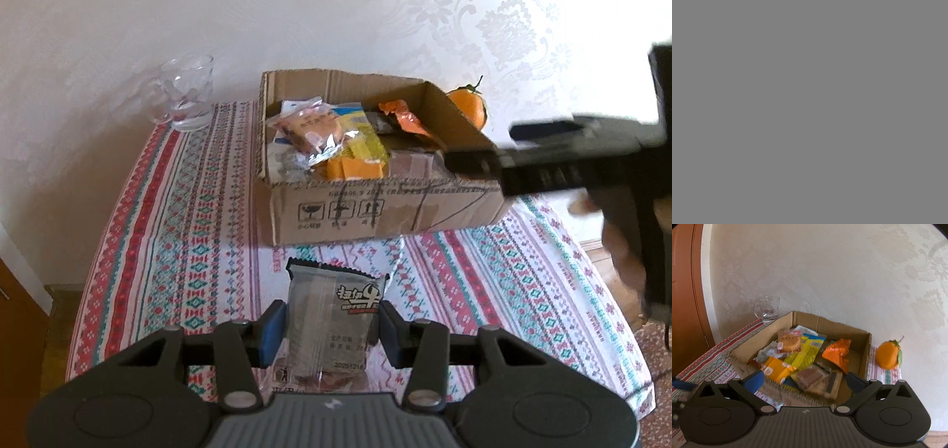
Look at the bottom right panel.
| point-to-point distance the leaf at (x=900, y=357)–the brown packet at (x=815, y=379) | 24.4 centimeters |
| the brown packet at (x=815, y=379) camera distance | 24.1 centimeters |
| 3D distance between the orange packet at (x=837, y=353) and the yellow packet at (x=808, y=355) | 6.8 centimeters |
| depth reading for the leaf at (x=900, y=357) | 27.9 centimeters |
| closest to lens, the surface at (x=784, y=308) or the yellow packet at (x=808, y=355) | the yellow packet at (x=808, y=355) |
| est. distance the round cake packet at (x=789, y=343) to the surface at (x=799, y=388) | 11.8 centimeters |
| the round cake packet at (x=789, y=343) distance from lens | 30.7 centimeters |
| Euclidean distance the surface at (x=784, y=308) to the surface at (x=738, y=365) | 32.7 centimeters |
